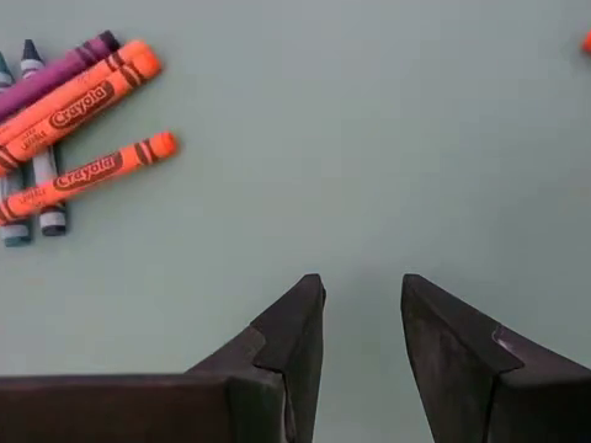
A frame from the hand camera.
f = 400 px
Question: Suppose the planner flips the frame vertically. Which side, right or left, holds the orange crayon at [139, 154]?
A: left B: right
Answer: A

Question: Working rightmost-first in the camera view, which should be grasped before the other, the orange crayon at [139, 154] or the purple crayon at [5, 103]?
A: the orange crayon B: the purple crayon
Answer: A

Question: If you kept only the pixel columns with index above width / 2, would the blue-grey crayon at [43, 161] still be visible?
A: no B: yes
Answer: A

